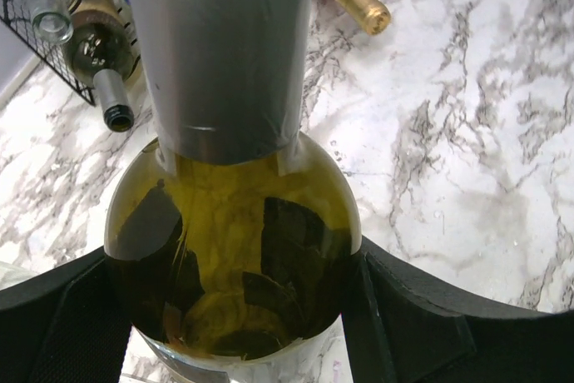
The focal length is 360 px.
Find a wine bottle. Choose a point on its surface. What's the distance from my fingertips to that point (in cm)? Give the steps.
Where the fingertips would meet: at (239, 234), depth ≈ 14.9 cm
Wine bottle: at (98, 53), depth ≈ 38.7 cm
Ahead = object depth − fingertip depth = 38.7 − 14.9 = 23.8 cm
Right of the fingertips ≈ -16.4 cm
Down from the fingertips ≈ -16.5 cm
Total distance = √(ahead² + right² + down²) = √(23.8² + (-16.4)² + (-16.5)²) = 33.3 cm
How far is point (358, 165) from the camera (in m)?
0.34
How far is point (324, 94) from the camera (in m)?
0.38
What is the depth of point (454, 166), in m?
0.32
